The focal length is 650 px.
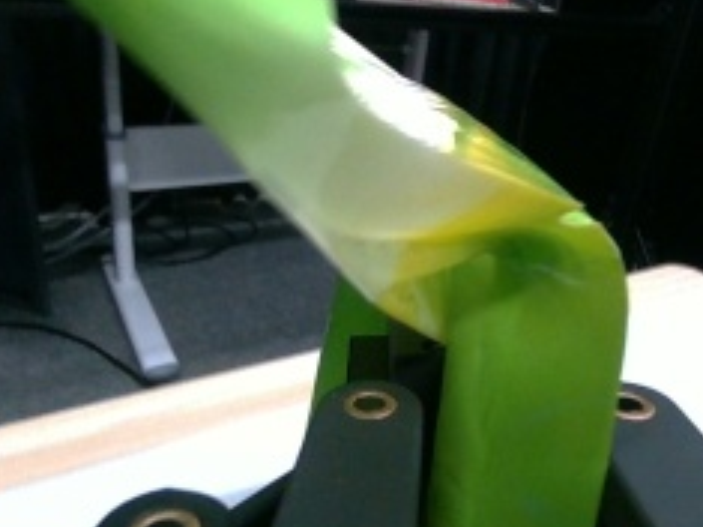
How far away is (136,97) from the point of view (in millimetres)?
1536

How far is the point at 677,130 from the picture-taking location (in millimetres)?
1422

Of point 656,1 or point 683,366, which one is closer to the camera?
point 683,366

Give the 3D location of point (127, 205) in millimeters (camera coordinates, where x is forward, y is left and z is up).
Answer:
(1500, 500, 131)

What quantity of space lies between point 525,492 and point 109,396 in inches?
53.13

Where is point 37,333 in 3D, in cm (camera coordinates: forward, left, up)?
(144.7, 67.1, -15.1)

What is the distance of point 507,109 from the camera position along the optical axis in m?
2.263

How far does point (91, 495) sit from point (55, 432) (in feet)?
0.204

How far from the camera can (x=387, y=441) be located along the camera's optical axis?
6.9 centimetres

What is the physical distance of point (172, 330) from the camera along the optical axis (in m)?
1.503

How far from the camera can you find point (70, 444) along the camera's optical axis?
1.003 ft

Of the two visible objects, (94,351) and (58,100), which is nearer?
(94,351)

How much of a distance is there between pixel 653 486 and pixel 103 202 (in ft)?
6.459

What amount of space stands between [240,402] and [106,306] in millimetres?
1319

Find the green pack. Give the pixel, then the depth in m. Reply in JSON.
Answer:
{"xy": [516, 396], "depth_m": 0.065}

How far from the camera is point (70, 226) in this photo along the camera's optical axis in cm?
182.5

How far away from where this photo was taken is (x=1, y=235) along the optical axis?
1248 millimetres

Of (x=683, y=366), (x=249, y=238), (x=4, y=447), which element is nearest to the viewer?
(x=4, y=447)
